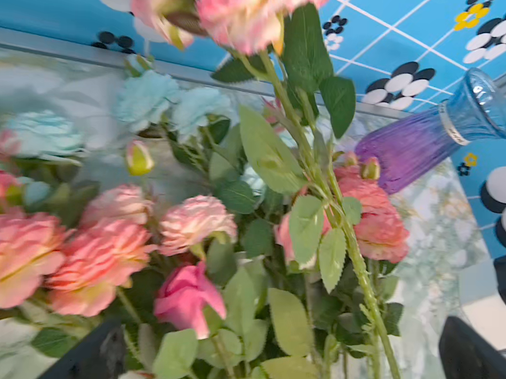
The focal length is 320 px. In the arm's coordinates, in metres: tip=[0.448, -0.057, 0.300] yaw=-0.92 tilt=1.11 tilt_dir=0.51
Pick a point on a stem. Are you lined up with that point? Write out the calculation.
Stem: at (216, 342)
Going straight down, the gripper lands at: (207, 376)
Error right in the picture: about 0.004 m
Error up in the picture: about 0.021 m
Picture right, in the arm's axes = (cos(yaw), sin(yaw)) = (cos(-0.92), sin(-0.92)) = (0.606, -0.796)
Picture up, in the arm's axes = (-sin(yaw), cos(yaw)) = (0.796, 0.606)
Move = error right * picture right + error up * picture up = 0.004 * (0.606, -0.796) + 0.021 * (0.796, 0.606) = (0.019, 0.010) m
Target = tip + move = (0.448, -0.057) + (0.019, 0.010) = (0.467, -0.047) m
Distance to move = sqrt(0.019^2 + 0.010^2) = 0.021 m
Lined up (within 0.02 m)? 0.021 >= 0.02, so no
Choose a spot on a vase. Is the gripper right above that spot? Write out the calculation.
Vase: at (409, 145)
Going straight down, the gripper lands at: (207, 376)
Error right in the picture: about 0.268 m
Error up in the picture: about 0.272 m
Picture right, in the arm's axes = (cos(yaw), sin(yaw)) = (cos(-0.92), sin(-0.92)) = (0.606, -0.796)
Picture up, in the arm's axes = (-sin(yaw), cos(yaw)) = (0.796, 0.606)
Move = error right * picture right + error up * picture up = 0.268 * (0.606, -0.796) + 0.272 * (0.796, 0.606) = (0.379, -0.048) m
Target = tip + move = (0.448, -0.057) + (0.379, -0.048) = (0.827, -0.105) m
Distance to move = sqrt(0.379^2 + (-0.048)^2) = 0.382 m
Lined up (within 0.02 m)? 0.382 >= 0.02, so no
